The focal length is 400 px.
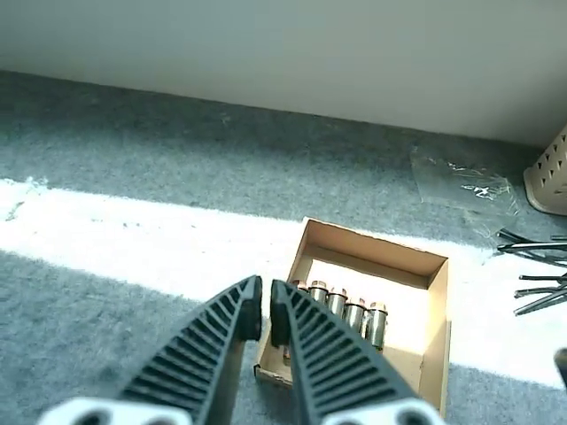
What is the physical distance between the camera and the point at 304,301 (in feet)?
0.370

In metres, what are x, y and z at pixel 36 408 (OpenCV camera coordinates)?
(-0.212, 0.161, 0.327)

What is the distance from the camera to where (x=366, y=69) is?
0.490 meters

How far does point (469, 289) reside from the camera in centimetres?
42.8

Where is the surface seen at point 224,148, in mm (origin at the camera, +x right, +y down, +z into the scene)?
(-88, -82, 508)

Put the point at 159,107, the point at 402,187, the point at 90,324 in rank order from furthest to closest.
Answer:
the point at 159,107 > the point at 402,187 > the point at 90,324

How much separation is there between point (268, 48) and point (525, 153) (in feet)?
1.231

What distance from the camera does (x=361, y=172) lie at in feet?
1.666

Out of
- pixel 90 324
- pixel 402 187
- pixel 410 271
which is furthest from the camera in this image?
pixel 402 187

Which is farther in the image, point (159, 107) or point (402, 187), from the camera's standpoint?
point (159, 107)

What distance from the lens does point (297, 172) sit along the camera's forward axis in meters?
0.498

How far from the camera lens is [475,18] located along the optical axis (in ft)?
1.388

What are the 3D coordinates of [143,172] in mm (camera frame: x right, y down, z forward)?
(-177, -48, 474)

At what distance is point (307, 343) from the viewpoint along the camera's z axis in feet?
0.320

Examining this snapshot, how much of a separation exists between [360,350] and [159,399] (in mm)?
45

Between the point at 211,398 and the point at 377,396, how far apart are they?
0.033m

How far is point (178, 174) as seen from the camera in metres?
0.477

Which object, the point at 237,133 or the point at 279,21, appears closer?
the point at 279,21

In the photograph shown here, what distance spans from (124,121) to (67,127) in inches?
2.64

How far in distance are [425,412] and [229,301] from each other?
0.194 feet

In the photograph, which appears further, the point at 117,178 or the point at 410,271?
the point at 117,178

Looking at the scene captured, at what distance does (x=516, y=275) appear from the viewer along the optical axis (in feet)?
1.454

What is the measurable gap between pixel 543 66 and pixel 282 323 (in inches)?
19.43
